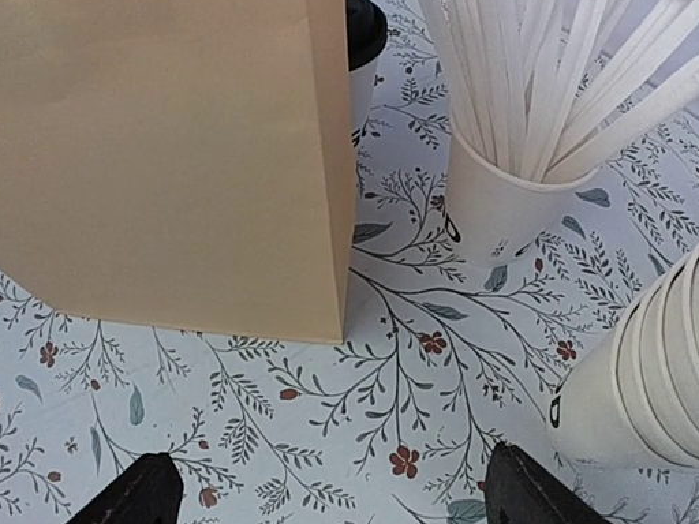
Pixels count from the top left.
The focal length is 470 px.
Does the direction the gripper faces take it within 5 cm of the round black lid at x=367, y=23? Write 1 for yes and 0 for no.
0

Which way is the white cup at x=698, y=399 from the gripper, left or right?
Right.

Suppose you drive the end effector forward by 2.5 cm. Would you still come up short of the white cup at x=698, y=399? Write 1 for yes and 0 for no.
0

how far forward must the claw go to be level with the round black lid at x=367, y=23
Approx. 22.6 cm.

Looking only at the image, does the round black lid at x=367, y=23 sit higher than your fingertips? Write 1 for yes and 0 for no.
1.

